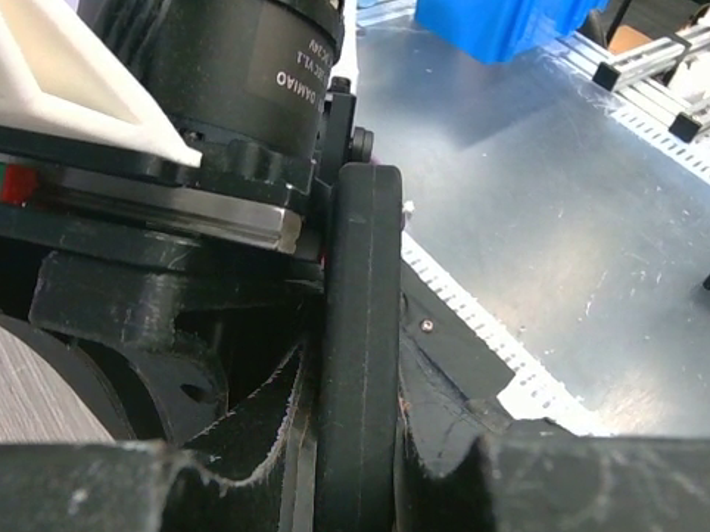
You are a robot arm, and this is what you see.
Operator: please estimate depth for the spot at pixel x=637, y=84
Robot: 727 millimeters
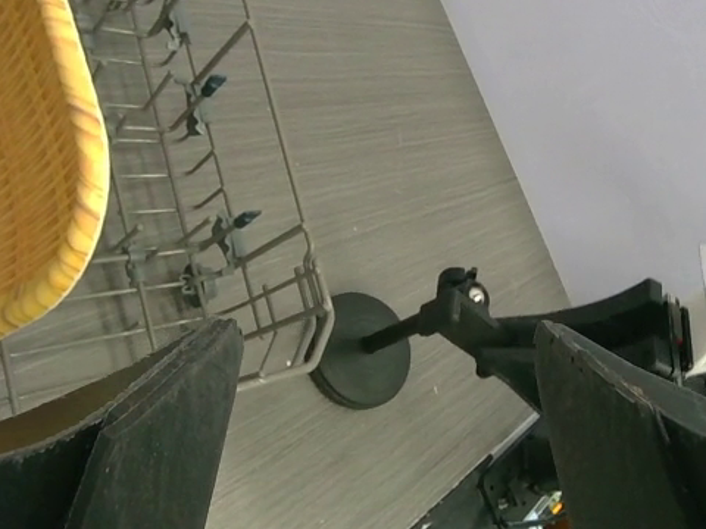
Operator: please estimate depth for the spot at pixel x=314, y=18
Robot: 691 millimeters
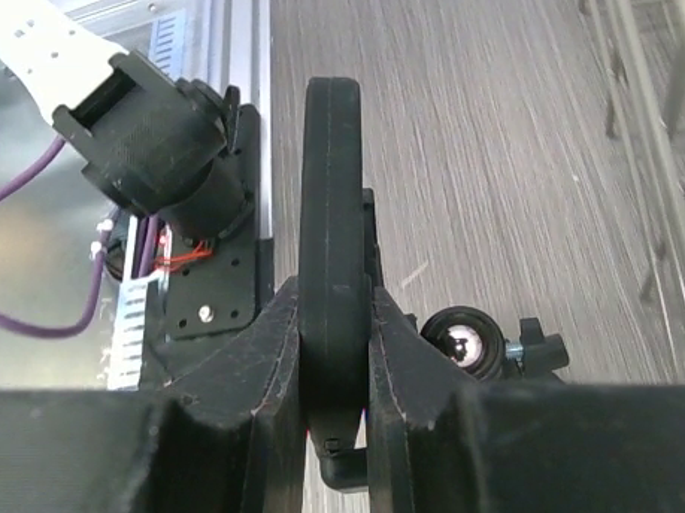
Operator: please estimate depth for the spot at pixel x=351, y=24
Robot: 510 millimeters
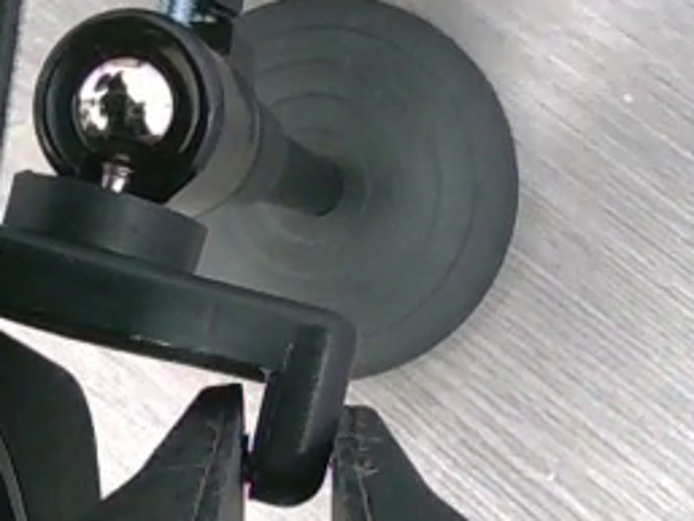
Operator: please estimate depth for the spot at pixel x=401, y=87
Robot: 306 millimeters
